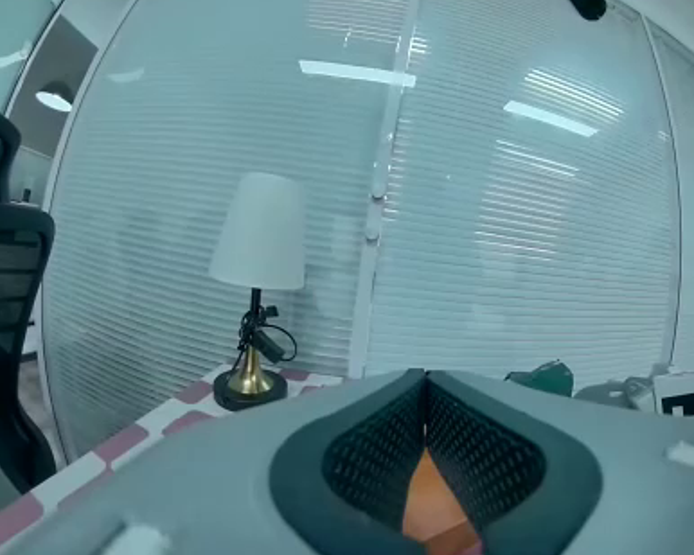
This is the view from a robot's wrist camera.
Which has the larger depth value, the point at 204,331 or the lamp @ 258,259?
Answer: point at 204,331
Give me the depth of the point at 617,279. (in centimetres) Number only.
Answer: 53.7
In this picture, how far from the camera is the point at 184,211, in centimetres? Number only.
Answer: 65.5
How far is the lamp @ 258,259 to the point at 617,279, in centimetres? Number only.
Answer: 90.9
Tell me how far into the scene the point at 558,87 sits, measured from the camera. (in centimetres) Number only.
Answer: 52.1
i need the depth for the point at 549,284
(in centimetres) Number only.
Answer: 56.5
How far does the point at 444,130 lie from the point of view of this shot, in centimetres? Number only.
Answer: 57.3
